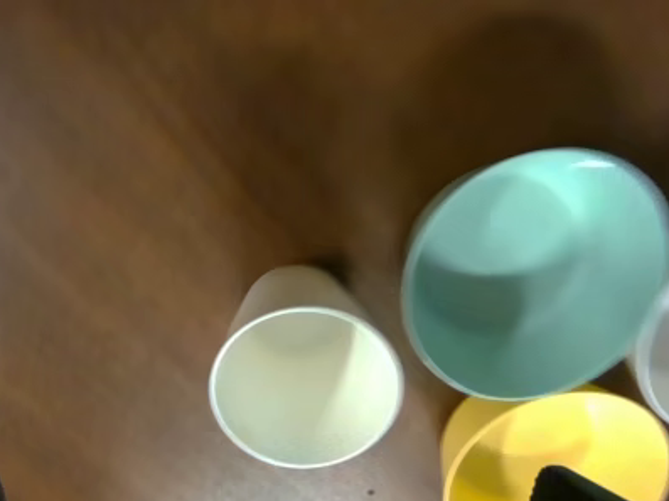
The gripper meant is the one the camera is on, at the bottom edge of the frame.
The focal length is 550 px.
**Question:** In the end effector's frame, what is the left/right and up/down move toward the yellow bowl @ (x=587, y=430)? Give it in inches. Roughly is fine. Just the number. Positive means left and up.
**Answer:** -7, -6

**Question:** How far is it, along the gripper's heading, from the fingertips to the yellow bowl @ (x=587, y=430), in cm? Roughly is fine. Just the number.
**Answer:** 19

